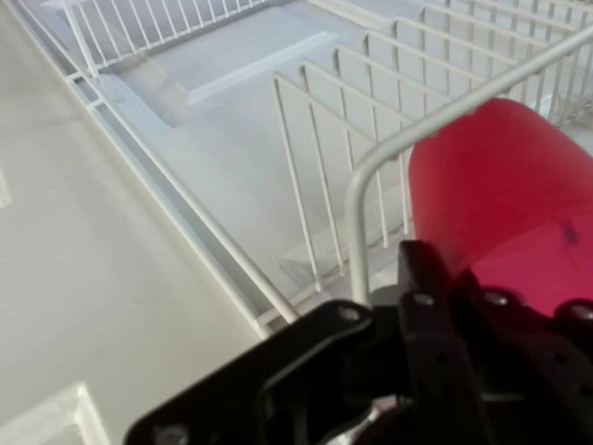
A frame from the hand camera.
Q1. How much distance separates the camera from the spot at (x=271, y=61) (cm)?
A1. 43.6 centimetres, roughly.

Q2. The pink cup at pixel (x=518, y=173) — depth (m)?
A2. I'd say 0.151 metres.

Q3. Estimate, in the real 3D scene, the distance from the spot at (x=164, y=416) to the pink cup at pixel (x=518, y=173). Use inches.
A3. About 4.6 inches, straight-line.

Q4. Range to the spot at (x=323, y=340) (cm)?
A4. Looks like 10.9 centimetres.

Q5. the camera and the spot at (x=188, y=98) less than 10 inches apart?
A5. no

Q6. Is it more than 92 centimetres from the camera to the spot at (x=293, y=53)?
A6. no

